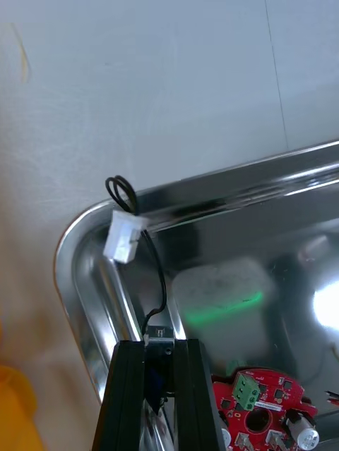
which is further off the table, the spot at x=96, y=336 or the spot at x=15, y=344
the spot at x=96, y=336
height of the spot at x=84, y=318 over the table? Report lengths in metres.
0.032 m
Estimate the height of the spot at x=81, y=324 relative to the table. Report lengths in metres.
0.032 m
